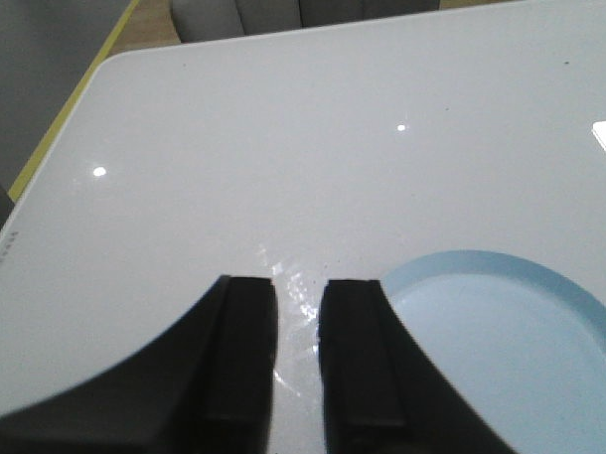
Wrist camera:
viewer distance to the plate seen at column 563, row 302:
36 centimetres.
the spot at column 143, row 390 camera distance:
7 centimetres.
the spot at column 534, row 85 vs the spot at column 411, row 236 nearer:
The spot at column 411, row 236.
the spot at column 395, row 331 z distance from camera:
10 centimetres.
